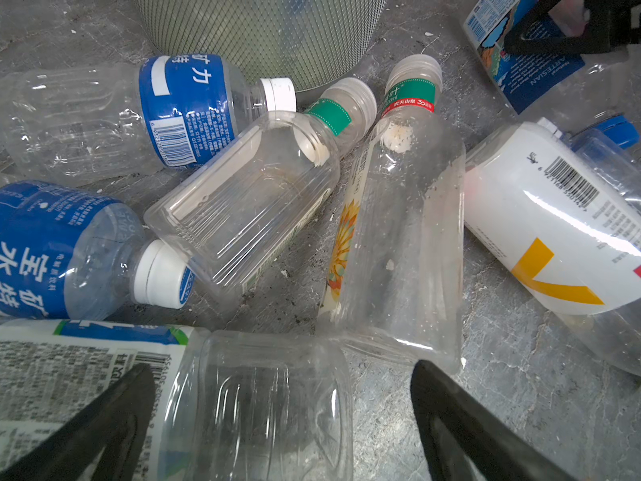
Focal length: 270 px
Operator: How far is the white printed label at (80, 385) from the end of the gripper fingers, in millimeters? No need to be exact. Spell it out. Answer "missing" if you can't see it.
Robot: Seventy-two millimetres.
